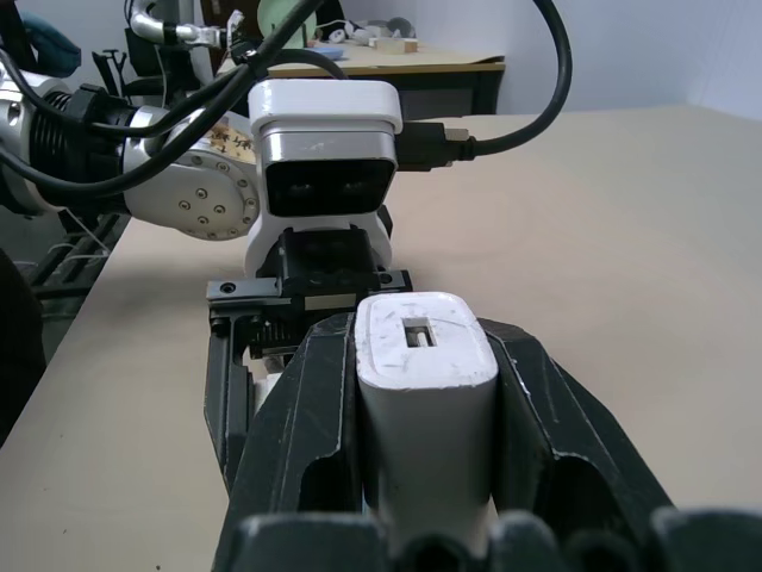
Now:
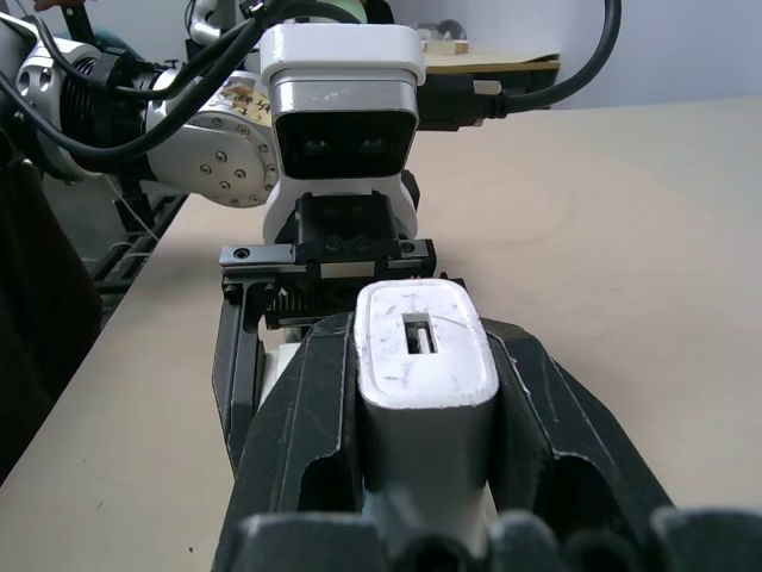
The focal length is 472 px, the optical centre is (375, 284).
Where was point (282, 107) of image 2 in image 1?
[272, 157]
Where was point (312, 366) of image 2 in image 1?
on the gripper
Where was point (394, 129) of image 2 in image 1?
[374, 172]
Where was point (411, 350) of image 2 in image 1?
moved
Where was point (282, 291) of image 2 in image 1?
[267, 322]
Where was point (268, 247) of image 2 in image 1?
[253, 281]
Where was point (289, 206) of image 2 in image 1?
[270, 241]
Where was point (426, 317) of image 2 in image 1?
moved
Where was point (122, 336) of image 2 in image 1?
[87, 367]
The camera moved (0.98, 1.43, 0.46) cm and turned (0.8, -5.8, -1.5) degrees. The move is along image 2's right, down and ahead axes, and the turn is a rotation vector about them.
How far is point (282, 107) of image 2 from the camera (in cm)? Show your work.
Same point in image 1: (272, 157)
Lens distortion: small
Corrected for the turn = (272, 157) rotated by (-0.8, 5.8, 1.5) degrees = (325, 164)
Shift in y = 164 - 107 = 57 px
Pixels from centre = 164 - 284 = -120 px
Depth = (focal length * move down - pixels from centre * move ahead) / shift = (472 * 1.43 - (-120) * 0.46) / 57 = (674.96 - (-55.2)) / 57 = 730.16 / 57 = 12.8 cm
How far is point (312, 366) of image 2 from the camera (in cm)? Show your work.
Same point in image 1: it moves with the camera, so can't triangulate
Depth ≈ 7.2 cm
